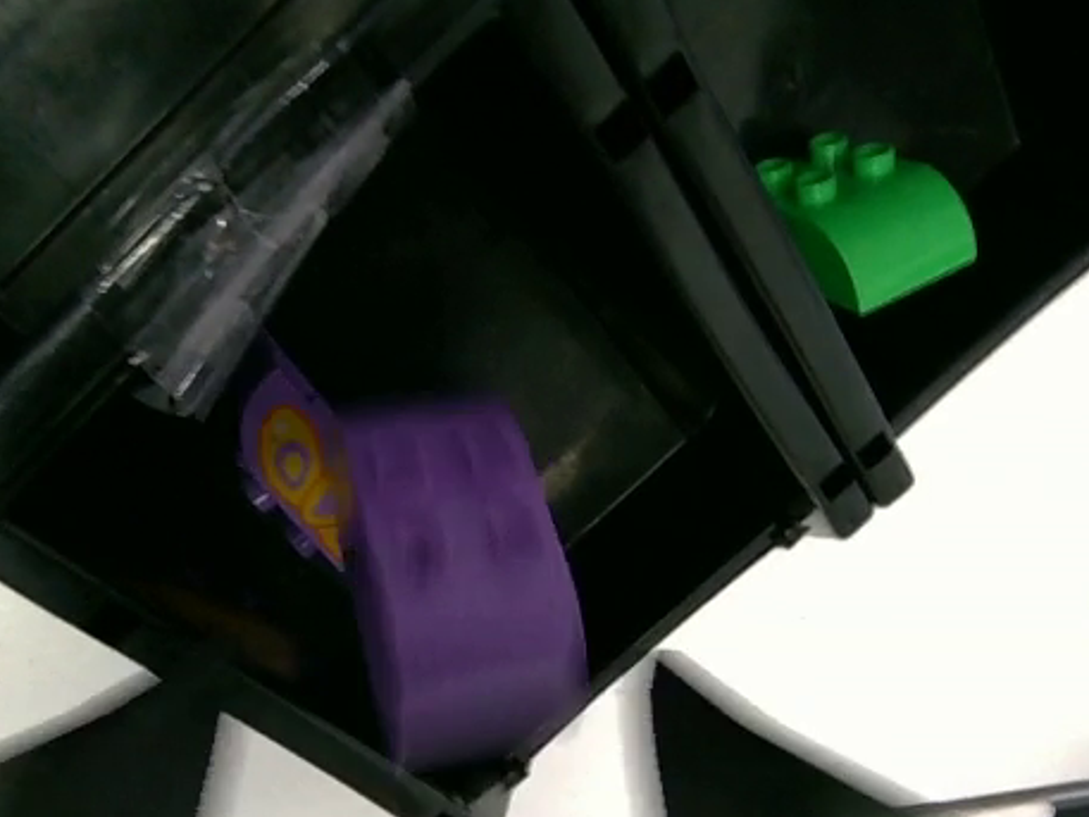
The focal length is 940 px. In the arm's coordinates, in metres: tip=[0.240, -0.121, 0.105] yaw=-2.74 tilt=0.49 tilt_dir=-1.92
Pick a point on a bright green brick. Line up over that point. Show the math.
Bright green brick: at (866, 217)
Spot straight below the gripper: (354, 508)
Gap right in the image: about 0.117 m
Gap up in the image: about 0.051 m
Image right, in the arm's axes = (cos(yaw), sin(yaw)) = (cos(-2.74), sin(-2.74)) = (-0.920, -0.391)
Image up, in the arm's axes = (-sin(yaw), cos(yaw)) = (0.391, -0.920)
Move = gap right * image right + gap up * image up = 0.117 * (-0.920, -0.391) + 0.051 * (0.391, -0.920) = (-0.088, -0.093) m
Goal = tip + move = (0.240, -0.121) + (-0.088, -0.093) = (0.152, -0.214) m
Length of the move = sqrt((-0.088)^2 + (-0.093)^2) = 0.128 m
Lined up to begin with (within 0.02 m)? 0.128 >= 0.02, so no
